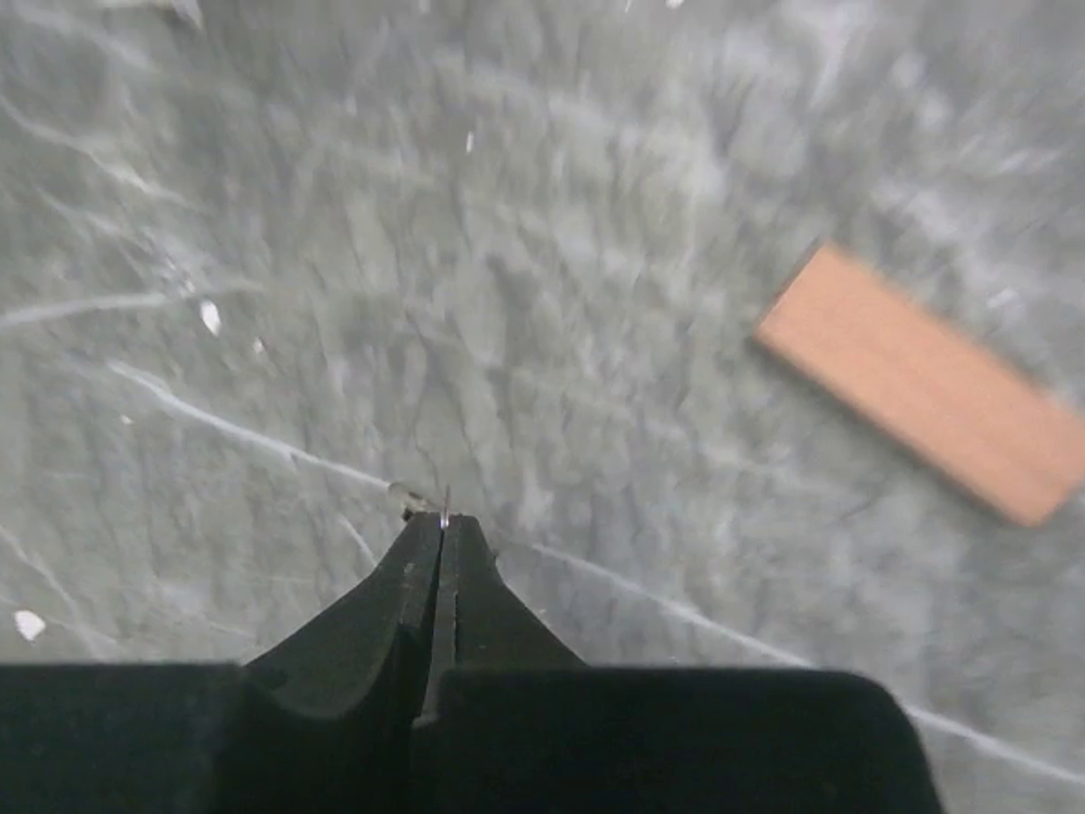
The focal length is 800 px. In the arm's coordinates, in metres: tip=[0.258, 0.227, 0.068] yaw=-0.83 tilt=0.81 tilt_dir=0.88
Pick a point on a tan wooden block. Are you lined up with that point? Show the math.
Tan wooden block: at (946, 397)
Spot straight below the gripper: (484, 491)
Gap right in the image ≈ 0.104 m
Gap up in the image ≈ 0.025 m
Image right, in the arm's axes = (cos(yaw), sin(yaw)) = (cos(-0.83), sin(-0.83)) = (0.675, -0.738)
Image up, in the arm's axes = (-sin(yaw), cos(yaw)) = (0.738, 0.675)
Move = gap right × image right + gap up × image up = 0.104 × (0.675, -0.738) + 0.025 × (0.738, 0.675) = (0.089, -0.060) m
Goal = tip + move = (0.258, 0.227) + (0.089, -0.060) = (0.347, 0.167) m
Length of the move = √(0.089² + (-0.060)²) = 0.107 m
Lined up (within 0.02 m)? 0.107 ≥ 0.02, so no
